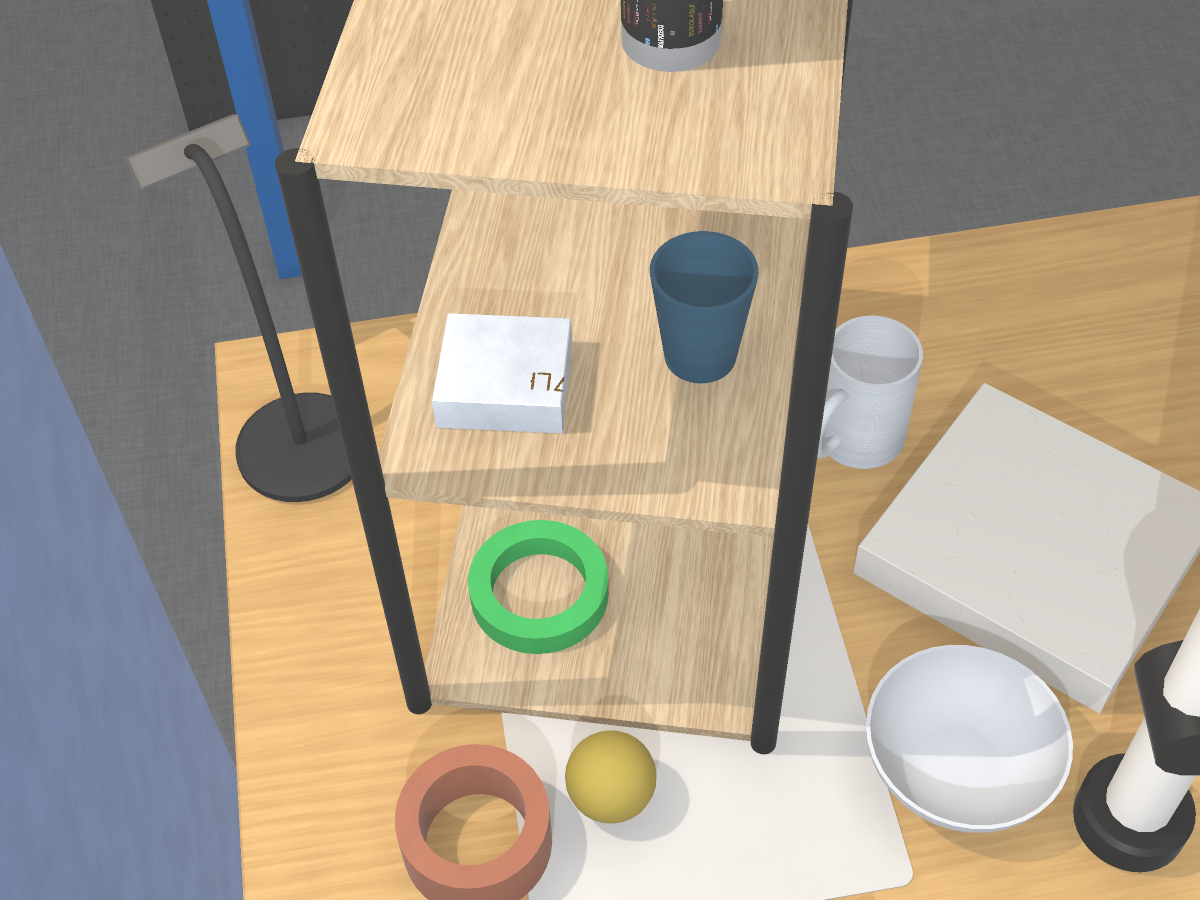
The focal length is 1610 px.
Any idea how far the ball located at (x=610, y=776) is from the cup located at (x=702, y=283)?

0.35 m

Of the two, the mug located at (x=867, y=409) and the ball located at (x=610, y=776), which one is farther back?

the mug

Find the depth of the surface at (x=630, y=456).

1.03 m

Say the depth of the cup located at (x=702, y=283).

1.07 m

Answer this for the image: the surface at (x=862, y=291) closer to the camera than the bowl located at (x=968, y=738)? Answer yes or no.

no

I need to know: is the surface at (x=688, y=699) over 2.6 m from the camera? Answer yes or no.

no

